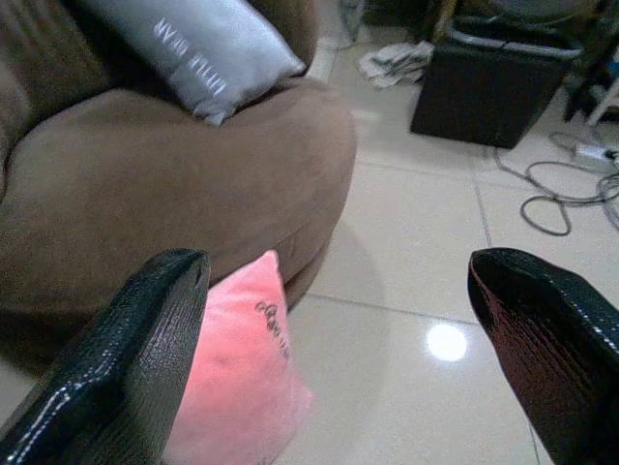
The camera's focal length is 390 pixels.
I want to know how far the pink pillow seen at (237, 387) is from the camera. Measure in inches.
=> About 19.6 inches
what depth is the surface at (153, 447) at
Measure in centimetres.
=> About 7.1 centimetres
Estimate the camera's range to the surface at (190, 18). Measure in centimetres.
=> About 64.2 centimetres
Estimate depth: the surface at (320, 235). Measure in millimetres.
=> About 711 millimetres
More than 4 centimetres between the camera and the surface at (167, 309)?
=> Yep
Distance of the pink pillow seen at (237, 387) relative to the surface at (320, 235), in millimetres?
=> About 305 millimetres
